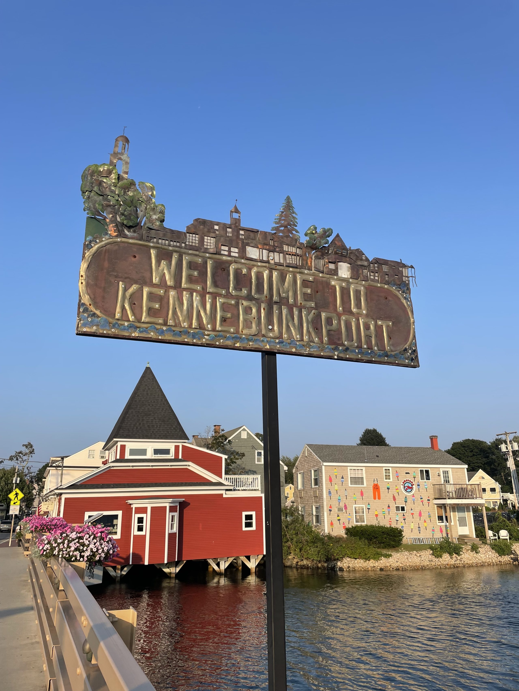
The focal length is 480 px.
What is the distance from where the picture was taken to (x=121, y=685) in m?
2.10

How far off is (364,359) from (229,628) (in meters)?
18.0

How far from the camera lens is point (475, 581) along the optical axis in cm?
3095

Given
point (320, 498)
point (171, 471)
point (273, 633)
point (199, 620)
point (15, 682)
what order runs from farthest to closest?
1. point (320, 498)
2. point (171, 471)
3. point (199, 620)
4. point (15, 682)
5. point (273, 633)

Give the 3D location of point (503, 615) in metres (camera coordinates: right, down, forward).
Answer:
(11.54, 12.76, 22.77)

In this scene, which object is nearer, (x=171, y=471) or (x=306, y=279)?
(x=306, y=279)

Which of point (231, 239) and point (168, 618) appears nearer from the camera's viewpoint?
point (231, 239)

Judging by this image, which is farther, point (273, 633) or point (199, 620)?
point (199, 620)

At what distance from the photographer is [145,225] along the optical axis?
5582 millimetres

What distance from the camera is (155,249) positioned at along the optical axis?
18.1 feet

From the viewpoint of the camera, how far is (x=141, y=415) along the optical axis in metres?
35.9

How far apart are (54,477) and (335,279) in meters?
52.7

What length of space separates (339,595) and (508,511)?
4952cm

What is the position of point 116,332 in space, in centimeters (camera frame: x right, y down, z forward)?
(-150, -14, 505)

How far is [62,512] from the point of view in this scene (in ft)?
89.6

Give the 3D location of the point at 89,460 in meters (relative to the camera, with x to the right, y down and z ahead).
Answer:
(-20.98, 14.18, 59.38)

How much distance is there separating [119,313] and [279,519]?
273cm

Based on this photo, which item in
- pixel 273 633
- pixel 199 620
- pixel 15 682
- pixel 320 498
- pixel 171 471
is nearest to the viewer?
pixel 273 633

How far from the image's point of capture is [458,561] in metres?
37.5

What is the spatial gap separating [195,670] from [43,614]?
10.4 meters

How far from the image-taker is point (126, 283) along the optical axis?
5.29 metres

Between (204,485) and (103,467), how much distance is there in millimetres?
6498

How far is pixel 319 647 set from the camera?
711 inches
